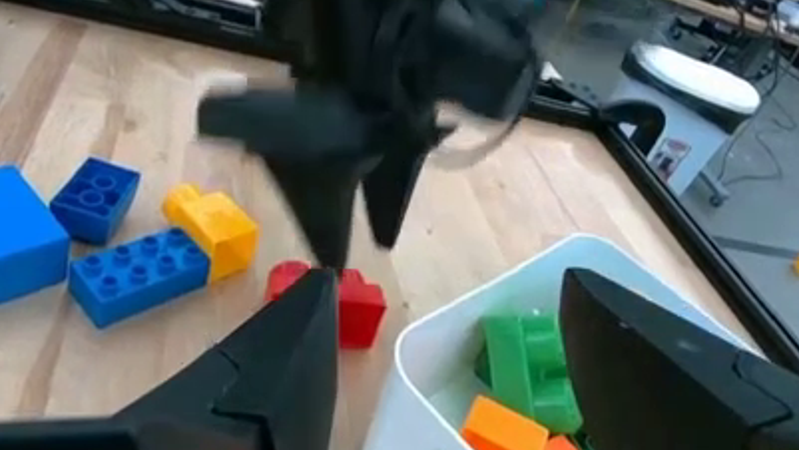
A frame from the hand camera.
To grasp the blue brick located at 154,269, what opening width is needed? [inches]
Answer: 1.3 in.
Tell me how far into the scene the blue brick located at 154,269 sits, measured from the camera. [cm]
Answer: 33.5 cm.
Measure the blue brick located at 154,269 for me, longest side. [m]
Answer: 0.066 m.
